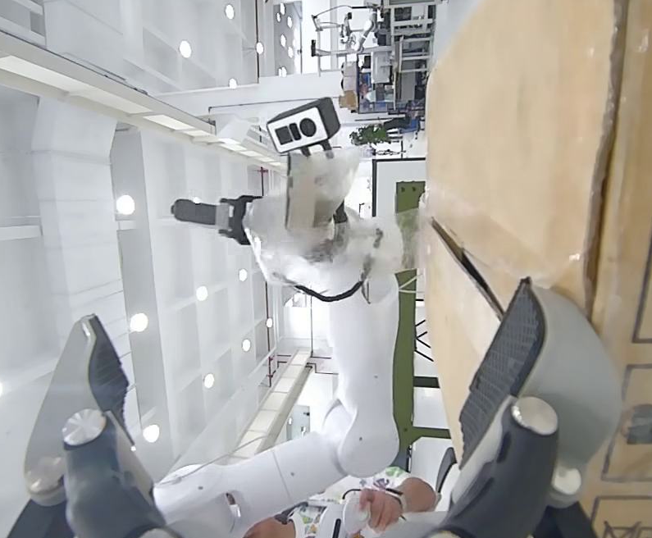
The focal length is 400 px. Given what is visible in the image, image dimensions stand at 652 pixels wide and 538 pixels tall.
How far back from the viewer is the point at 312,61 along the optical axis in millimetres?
6308

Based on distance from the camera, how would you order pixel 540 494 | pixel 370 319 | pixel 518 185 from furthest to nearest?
pixel 370 319 > pixel 518 185 > pixel 540 494

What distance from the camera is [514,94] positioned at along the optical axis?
119 mm

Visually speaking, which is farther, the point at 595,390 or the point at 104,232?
the point at 104,232

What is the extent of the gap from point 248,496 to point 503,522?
0.554 m

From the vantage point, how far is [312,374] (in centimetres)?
673.7

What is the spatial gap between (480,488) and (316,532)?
982mm

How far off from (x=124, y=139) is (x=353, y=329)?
5.170 m

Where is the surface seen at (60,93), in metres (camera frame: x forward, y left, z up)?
(3.803, 2.661, 1.755)

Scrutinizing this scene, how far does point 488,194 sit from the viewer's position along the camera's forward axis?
0.505 feet

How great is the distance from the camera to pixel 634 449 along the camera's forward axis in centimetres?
8.3

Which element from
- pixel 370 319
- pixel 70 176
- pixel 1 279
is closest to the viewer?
pixel 370 319

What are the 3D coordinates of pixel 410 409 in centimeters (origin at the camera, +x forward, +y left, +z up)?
(100.7, -21.4, -36.4)

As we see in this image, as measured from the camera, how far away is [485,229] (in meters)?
0.159

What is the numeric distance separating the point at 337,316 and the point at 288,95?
5.437m

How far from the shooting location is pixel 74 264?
3882 millimetres

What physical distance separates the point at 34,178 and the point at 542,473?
458.2 cm

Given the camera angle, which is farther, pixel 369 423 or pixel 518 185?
pixel 369 423

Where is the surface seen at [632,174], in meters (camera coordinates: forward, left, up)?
(0.071, -0.056, 0.018)

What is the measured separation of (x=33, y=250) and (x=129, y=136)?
1930 mm

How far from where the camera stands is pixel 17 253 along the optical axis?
3.327 metres

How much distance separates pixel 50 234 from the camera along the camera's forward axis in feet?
12.133

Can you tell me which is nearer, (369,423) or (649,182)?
(649,182)
